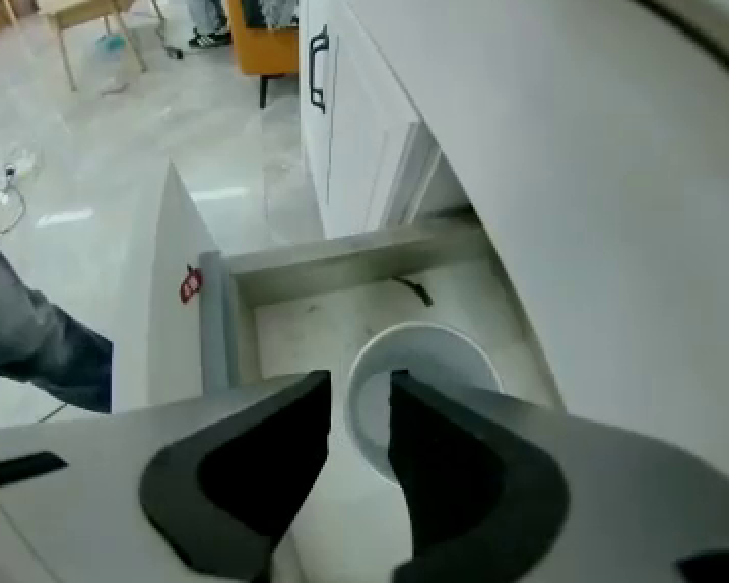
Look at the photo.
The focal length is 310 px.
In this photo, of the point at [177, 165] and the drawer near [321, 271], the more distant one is the point at [177, 165].
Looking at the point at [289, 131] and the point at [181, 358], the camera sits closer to the point at [181, 358].
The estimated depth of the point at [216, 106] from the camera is 999 millimeters.
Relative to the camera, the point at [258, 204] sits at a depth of 869 millimeters.
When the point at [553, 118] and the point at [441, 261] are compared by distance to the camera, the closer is the point at [553, 118].
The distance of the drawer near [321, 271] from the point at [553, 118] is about 170 millimeters.
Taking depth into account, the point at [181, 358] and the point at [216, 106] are 1274 millimeters apart.
